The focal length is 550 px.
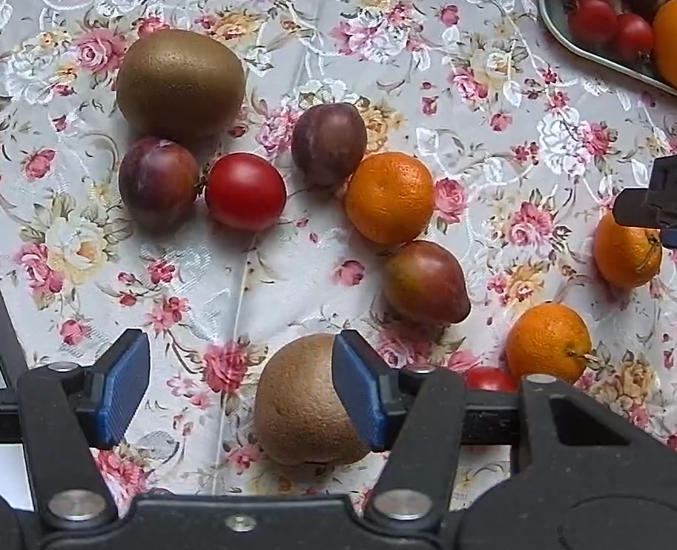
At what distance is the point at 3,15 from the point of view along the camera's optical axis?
23.0cm

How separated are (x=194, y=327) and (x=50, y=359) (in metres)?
0.064

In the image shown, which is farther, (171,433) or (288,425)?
(171,433)

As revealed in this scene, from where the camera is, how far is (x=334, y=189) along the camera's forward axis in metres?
0.251

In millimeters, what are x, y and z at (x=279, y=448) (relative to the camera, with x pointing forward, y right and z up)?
(199, -20, -65)

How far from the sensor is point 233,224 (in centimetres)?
22.4

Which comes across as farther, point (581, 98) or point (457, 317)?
point (581, 98)

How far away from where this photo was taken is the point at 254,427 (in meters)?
0.208

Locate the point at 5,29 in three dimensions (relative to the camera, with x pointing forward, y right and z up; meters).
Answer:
(0.229, -0.171, 0.127)

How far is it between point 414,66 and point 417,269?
0.117 m

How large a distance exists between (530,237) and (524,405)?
0.195 metres

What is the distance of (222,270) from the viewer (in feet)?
0.767

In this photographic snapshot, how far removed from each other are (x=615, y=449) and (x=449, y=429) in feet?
0.088

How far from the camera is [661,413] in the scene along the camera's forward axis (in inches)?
10.68

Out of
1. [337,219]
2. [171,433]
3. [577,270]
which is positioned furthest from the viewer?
[577,270]

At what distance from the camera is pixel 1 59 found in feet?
0.742

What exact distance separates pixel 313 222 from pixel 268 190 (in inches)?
1.26

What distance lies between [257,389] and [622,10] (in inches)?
13.51

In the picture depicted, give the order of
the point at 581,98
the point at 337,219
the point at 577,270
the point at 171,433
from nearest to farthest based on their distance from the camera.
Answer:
the point at 171,433
the point at 337,219
the point at 577,270
the point at 581,98

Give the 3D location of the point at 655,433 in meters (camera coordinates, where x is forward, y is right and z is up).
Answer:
(0.269, 0.182, -0.093)

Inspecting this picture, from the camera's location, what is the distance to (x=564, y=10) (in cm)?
30.2

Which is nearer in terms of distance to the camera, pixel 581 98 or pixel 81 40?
pixel 81 40

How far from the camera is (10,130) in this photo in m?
0.222
